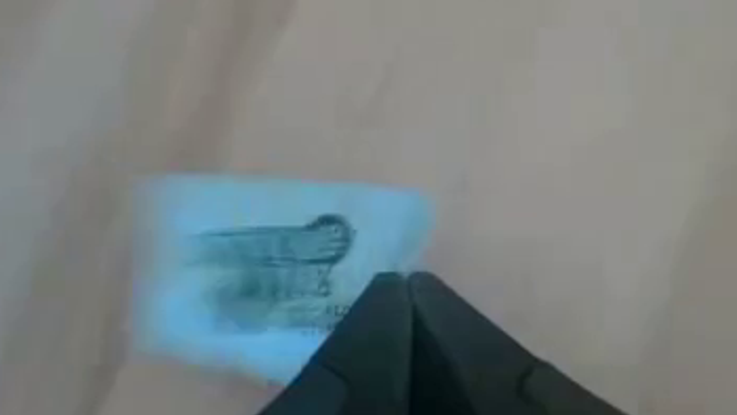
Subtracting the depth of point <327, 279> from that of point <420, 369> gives -4.1 centimeters.
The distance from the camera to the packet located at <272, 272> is 12.5 centimeters.
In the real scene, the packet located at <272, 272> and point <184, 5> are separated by 5.4 centimeters, point to point.
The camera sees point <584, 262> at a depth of 13.2 centimeters.
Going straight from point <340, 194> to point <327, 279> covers 1.6 centimeters.
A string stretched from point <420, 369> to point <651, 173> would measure 7.4 centimeters.
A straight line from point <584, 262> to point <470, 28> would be 5.0 centimeters long.
